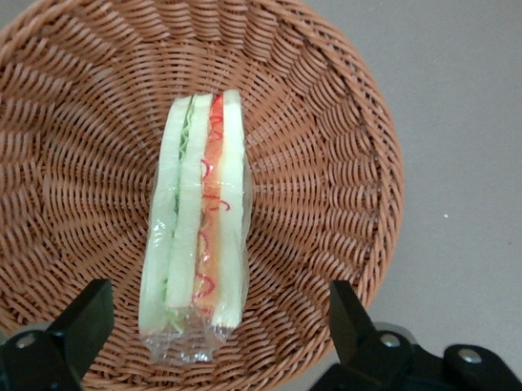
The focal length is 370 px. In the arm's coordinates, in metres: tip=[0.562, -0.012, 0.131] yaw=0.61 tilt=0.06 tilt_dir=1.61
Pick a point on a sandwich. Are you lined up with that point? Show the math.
Sandwich: pixel (197, 218)
Spot straight below the gripper: (225, 275)
Error right in the image ≈ -0.014 m
Error up in the image ≈ 0.023 m
Image right, in the arm's axes = (cos(yaw), sin(yaw)) = (cos(0.61), sin(0.61)) = (0.820, 0.573)
Image up, in the arm's axes = (-sin(yaw), cos(yaw)) = (-0.573, 0.820)
Move = error right × image right + error up × image up = -0.014 × (0.820, 0.573) + 0.023 × (-0.573, 0.820) = (-0.025, 0.011) m
Target = tip + move = (0.562, -0.012) + (-0.025, 0.011) = (0.537, -0.001) m
Length of the move = √((-0.025)² + 0.011²) = 0.027 m
Lined up (within 0.02 m)? 0.027 ≥ 0.02, so no
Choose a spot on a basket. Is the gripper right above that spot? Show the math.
Basket: pixel (326, 125)
Spot straight below the gripper: (225, 275)
Error right in the image ≈ 0.073 m
Error up in the image ≈ 0.069 m
Image right, in the arm's axes = (cos(yaw), sin(yaw)) = (cos(0.61), sin(0.61)) = (0.820, 0.573)
Image up, in the arm's axes = (-sin(yaw), cos(yaw)) = (-0.573, 0.820)
Move = error right × image right + error up × image up = 0.073 × (0.820, 0.573) + 0.069 × (-0.573, 0.820) = (0.020, 0.098) m
Target = tip + move = (0.562, -0.012) + (0.020, 0.098) = (0.582, 0.086) m
Length of the move = √(0.020² + 0.098²) = 0.100 m
Lined up (within 0.02 m)? 0.100 ≥ 0.02, so no
